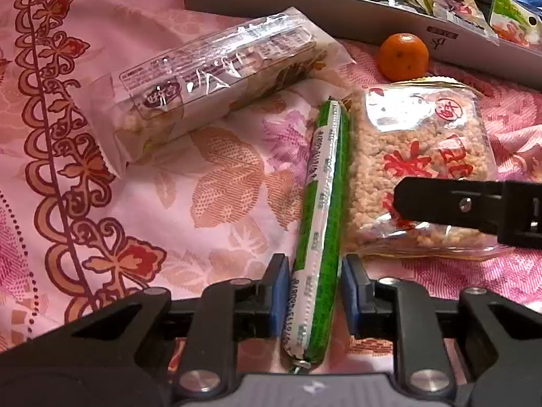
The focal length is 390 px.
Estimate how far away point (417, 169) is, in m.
0.179
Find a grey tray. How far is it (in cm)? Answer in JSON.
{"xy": [259, 2], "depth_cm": 24.6}
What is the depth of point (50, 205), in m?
0.144
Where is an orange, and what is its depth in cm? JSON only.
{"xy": [402, 55], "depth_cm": 24.2}
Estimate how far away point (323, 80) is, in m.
0.233
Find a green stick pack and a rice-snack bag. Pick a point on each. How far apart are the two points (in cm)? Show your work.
Green stick pack: at (321, 221), depth ≈ 16.1 cm
Rice-snack bag: at (421, 148), depth ≈ 18.5 cm
Offset in the image plane ≈ 5.8 cm
Depth offset = 18.5 - 16.1 = 2.4 cm
Distance = √(offset in the image plane² + depth offset²) = √(5.8² + 2.4²) = 6.3 cm
